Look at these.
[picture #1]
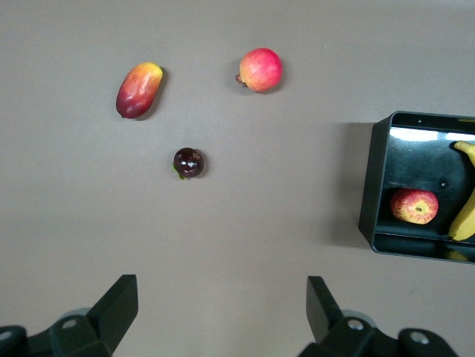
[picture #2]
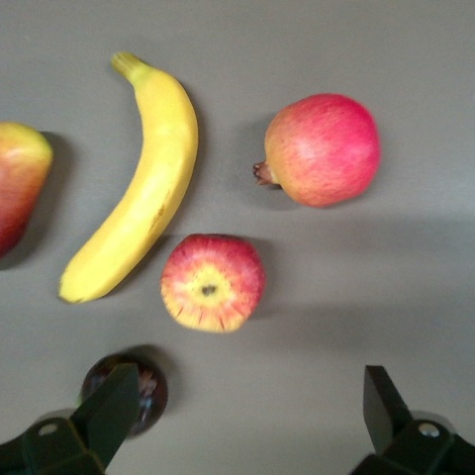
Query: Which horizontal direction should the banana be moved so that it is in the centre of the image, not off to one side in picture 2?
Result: right
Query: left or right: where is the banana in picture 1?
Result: right
